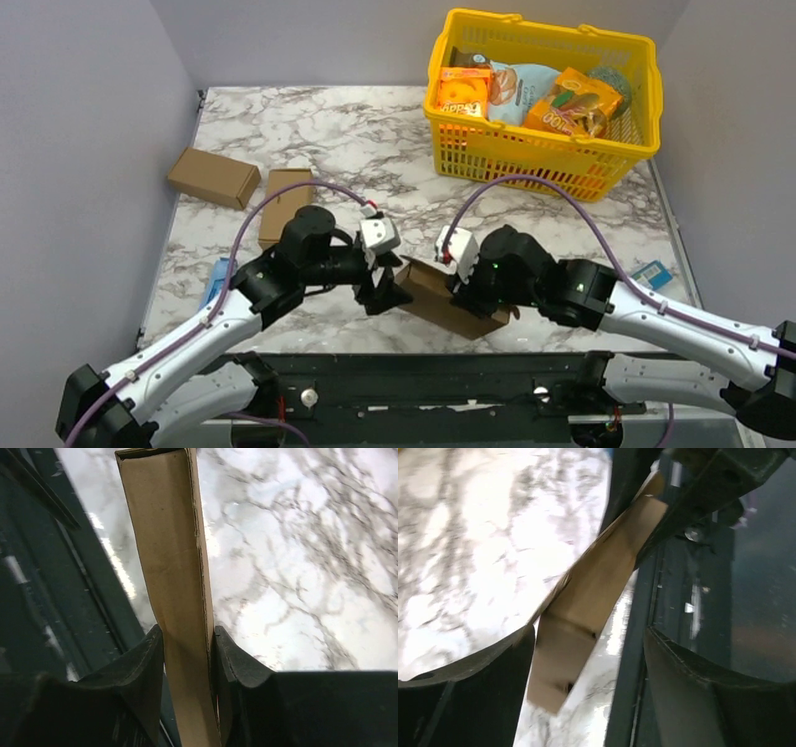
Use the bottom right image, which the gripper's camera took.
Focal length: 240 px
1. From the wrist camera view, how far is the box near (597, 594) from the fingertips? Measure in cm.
2 cm.
